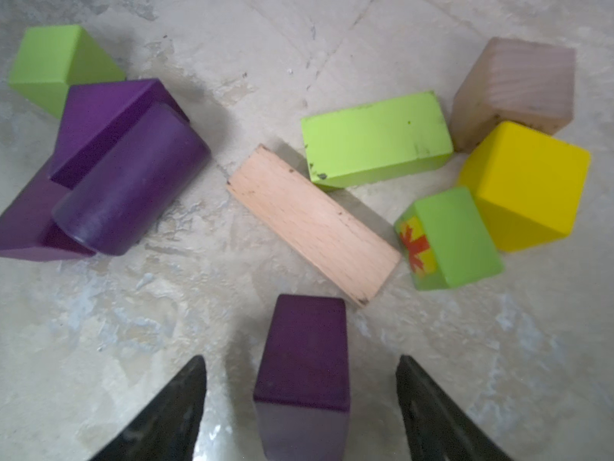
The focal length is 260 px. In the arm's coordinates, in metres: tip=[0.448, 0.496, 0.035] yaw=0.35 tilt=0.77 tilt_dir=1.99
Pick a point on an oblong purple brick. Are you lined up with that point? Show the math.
Oblong purple brick: at (302, 382)
Spot straight below the gripper: (303, 376)
Gap right in the picture ≈ 0.001 m
Gap up in the picture ≈ 0.002 m
Picture right, in the arm's axes = (cos(yaw), sin(yaw)) = (cos(0.35), sin(0.35)) = (0.939, 0.343)
Picture up, in the arm's axes = (-sin(yaw), cos(yaw)) = (-0.343, 0.939)
Move = gap right × picture right + gap up × picture up = 0.001 × (0.939, 0.343) + 0.002 × (-0.343, 0.939) = (0.000, 0.002) m
Target = tip + move = (0.448, 0.496) + (0.000, 0.002) = (0.448, 0.498) m
Length of the move = √(0.000² + 0.002²) = 0.002 m
Lined up (within 0.02 m)? 0.002 < 0.02, so yes
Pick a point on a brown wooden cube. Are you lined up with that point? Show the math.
Brown wooden cube: at (512, 87)
Spot straight below the gripper: (303, 376)
Gap right in the picture ≈ 0.077 m
Gap up in the picture ≈ 0.095 m
Picture right, in the arm's axes = (cos(yaw), sin(yaw)) = (cos(0.35), sin(0.35)) = (0.939, 0.343)
Picture up, in the arm's axes = (-sin(yaw), cos(yaw)) = (-0.343, 0.939)
Move = gap right × picture right + gap up × picture up = 0.077 × (0.939, 0.343) + 0.095 × (-0.343, 0.939) = (0.040, 0.116) m
Target = tip + move = (0.448, 0.496) + (0.040, 0.116) = (0.488, 0.612) m
Length of the move = √(0.040² + 0.116²) = 0.123 m
Lined up (within 0.02 m)? 0.123 ≥ 0.02, so no
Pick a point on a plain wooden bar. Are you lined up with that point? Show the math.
Plain wooden bar: at (312, 223)
Spot straight below the gripper: (303, 376)
Gap right in the picture ≈ 0.004 m
Gap up in the picture ≈ 0.054 m
Picture right, in the arm's axes = (cos(yaw), sin(yaw)) = (cos(0.35), sin(0.35)) = (0.939, 0.343)
Picture up, in the arm's axes = (-sin(yaw), cos(yaw)) = (-0.343, 0.939)
Move = gap right × picture right + gap up × picture up = 0.004 × (0.939, 0.343) + 0.054 × (-0.343, 0.939) = (-0.015, 0.052) m
Target = tip + move = (0.448, 0.496) + (-0.015, 0.052) = (0.433, 0.548) m
Length of the move = √((-0.015)² + 0.052²) = 0.054 m
Lined up (within 0.02 m)? 0.054 ≥ 0.02, so no
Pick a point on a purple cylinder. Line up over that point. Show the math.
Purple cylinder: at (129, 179)
Spot straight below the gripper: (303, 376)
Gap right in the picture ≈ -0.069 m
Gap up in the picture ≈ 0.068 m
Picture right, in the arm's axes = (cos(yaw), sin(yaw)) = (cos(0.35), sin(0.35)) = (0.939, 0.343)
Picture up, in the arm's axes = (-sin(yaw), cos(yaw)) = (-0.343, 0.939)
Move = gap right × picture right + gap up × picture up = -0.069 × (0.939, 0.343) + 0.068 × (-0.343, 0.939) = (-0.088, 0.040) m
Target = tip + move = (0.448, 0.496) + (-0.088, 0.040) = (0.360, 0.536) m
Length of the move = √((-0.088)² + 0.040²) = 0.097 m
Lined up before moving (within 0.02 m)? 0.097 ≥ 0.02, so no
